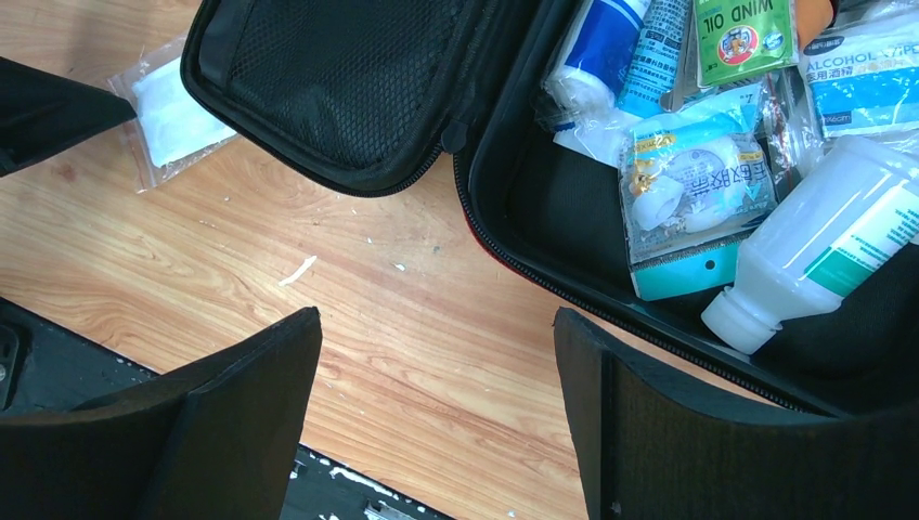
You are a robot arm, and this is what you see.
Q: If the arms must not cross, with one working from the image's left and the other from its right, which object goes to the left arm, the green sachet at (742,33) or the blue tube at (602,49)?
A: the blue tube
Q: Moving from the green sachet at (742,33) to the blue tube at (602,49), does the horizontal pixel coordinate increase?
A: no
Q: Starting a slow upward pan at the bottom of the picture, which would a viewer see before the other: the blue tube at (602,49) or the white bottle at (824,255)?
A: the white bottle
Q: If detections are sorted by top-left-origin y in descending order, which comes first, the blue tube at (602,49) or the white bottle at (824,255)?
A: the white bottle
